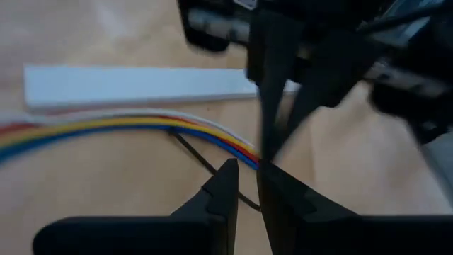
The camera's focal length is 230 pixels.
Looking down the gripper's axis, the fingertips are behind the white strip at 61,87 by 0.110 m.
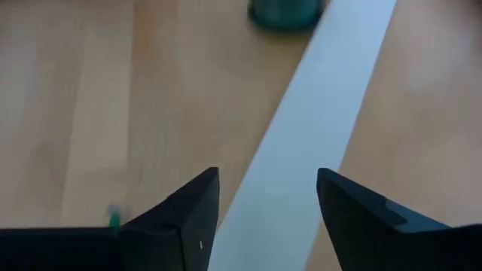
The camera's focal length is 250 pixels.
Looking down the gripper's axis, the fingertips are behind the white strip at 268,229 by 0.027 m.
